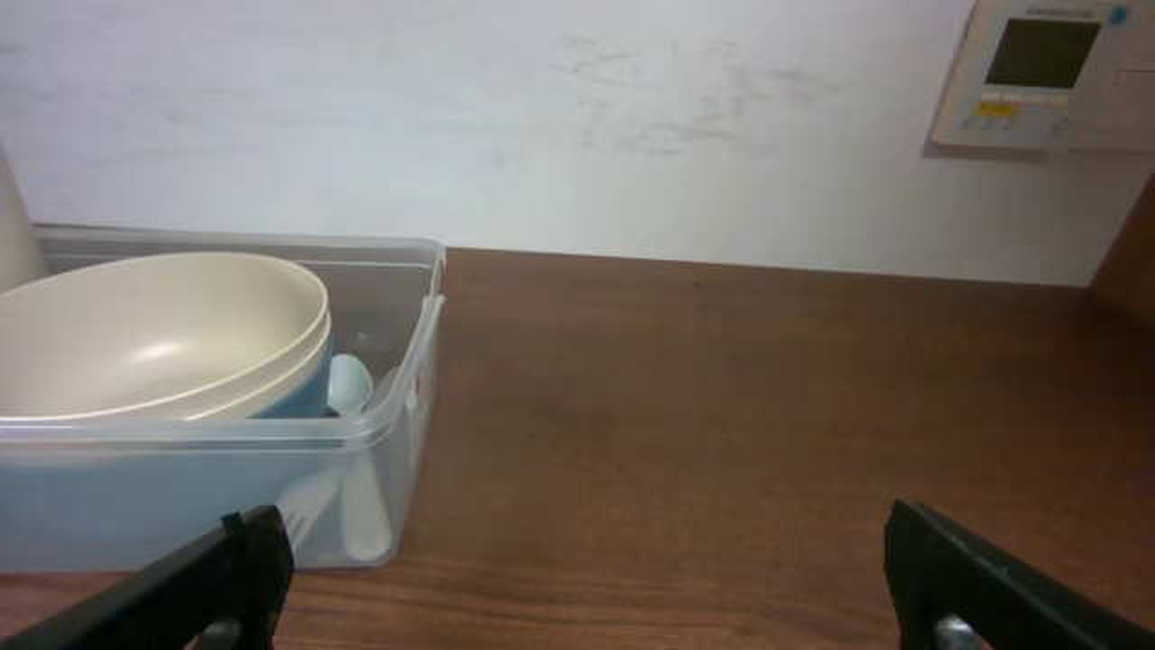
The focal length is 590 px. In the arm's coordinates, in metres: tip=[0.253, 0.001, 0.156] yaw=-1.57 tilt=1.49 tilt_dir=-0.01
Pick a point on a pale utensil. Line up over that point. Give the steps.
Pale utensil: pixel (358, 488)
Where the gripper would land: below the picture
Offset right in the picture ≈ -0.085 m
Offset up in the picture ≈ 0.115 m
Picture right, in the arm's axes = (cos(yaw), sin(yaw)) = (cos(-1.57), sin(-1.57)) = (0.001, -1.000)
Picture up, in the arm's axes = (-sin(yaw), cos(yaw)) = (1.000, 0.001)
Move = offset right × picture right + offset up × picture up = -0.085 × (0.001, -1.000) + 0.115 × (1.000, 0.001) = (0.115, 0.085) m
New position = tip + move = (0.253, 0.001) + (0.115, 0.085) = (0.368, 0.086) m
Length of the move = √(0.115² + 0.085²) = 0.143 m
Lined up to begin with (within 0.02 m)? 0.143 ≥ 0.02, so no
